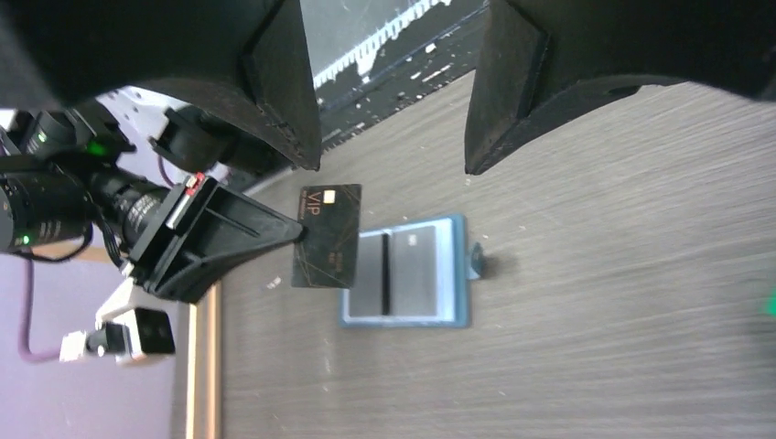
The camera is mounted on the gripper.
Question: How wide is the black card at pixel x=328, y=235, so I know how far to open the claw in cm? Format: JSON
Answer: {"result_cm": 4.2}

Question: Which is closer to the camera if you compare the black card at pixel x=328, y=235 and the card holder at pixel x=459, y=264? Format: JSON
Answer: {"result": "black card"}

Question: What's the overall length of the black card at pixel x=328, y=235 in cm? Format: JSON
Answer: {"result_cm": 8.3}

